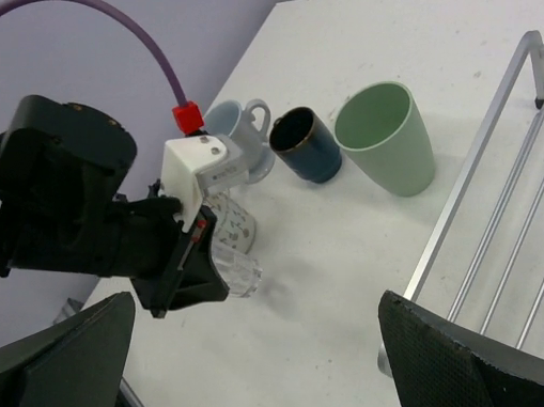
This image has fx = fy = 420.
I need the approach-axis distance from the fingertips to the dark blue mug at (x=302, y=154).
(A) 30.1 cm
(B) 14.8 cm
A
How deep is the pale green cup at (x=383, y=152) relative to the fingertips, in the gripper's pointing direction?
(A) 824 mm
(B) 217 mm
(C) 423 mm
B
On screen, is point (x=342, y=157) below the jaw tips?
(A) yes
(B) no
B
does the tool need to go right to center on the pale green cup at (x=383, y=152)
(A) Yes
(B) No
A
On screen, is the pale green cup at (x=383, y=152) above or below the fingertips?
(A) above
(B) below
A
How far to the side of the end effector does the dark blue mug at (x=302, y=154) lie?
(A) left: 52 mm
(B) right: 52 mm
B
